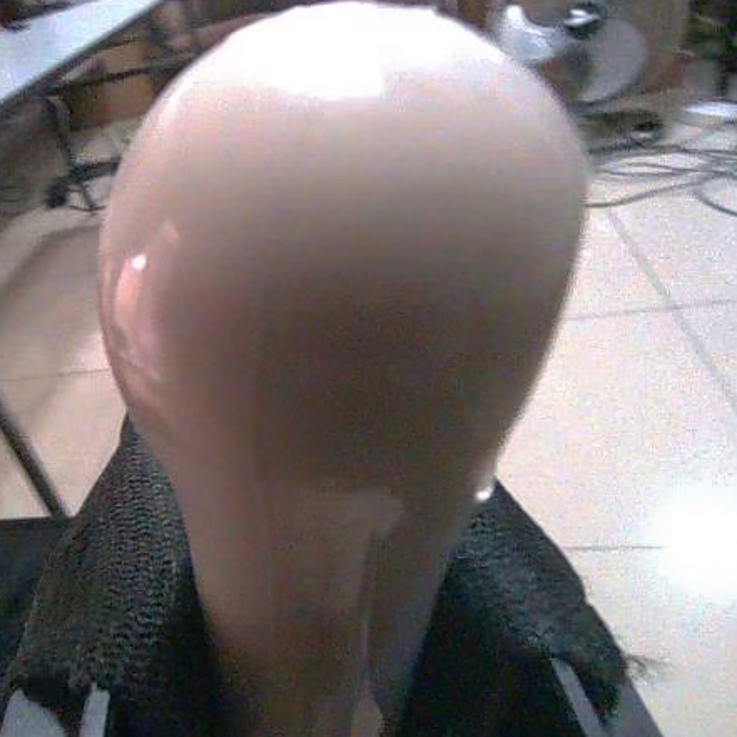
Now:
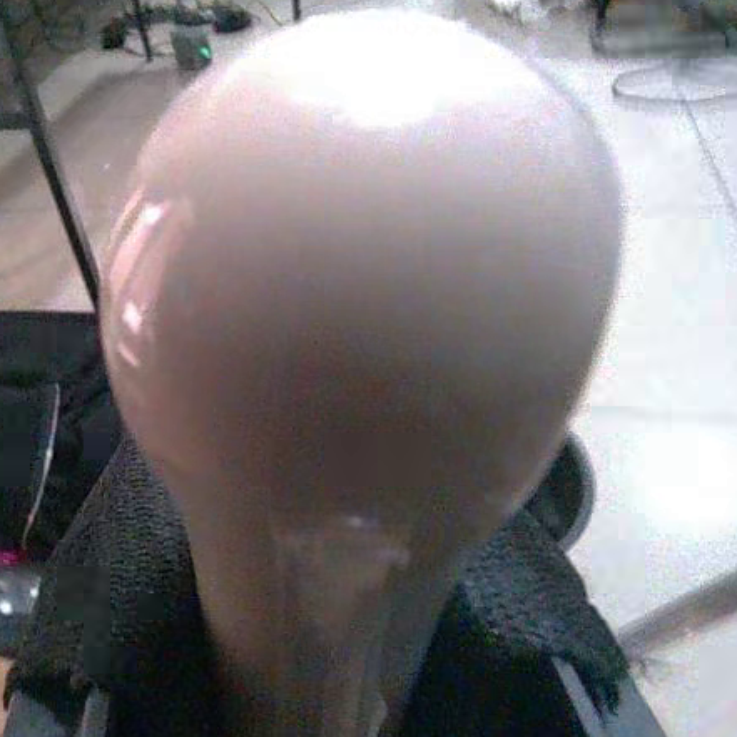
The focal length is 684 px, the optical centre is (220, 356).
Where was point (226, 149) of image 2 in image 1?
moved
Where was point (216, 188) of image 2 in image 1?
moved
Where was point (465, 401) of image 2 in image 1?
on the gripper
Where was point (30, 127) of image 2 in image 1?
out of view
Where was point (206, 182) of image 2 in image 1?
moved
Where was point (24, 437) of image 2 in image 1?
out of view
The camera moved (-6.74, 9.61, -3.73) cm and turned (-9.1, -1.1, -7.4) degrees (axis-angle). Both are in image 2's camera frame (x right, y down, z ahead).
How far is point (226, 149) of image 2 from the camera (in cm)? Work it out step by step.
Match in image 1: it moved, so can't triangulate
Estimated depth: about 5.3 cm
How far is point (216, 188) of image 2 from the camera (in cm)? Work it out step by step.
Match in image 1: it moved, so can't triangulate
Estimated depth: about 5.4 cm
